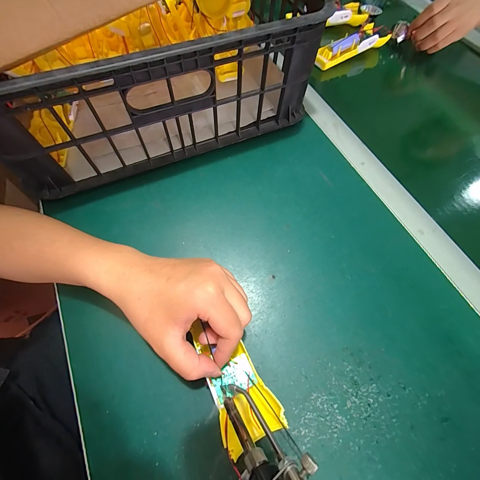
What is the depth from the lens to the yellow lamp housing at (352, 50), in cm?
46.6
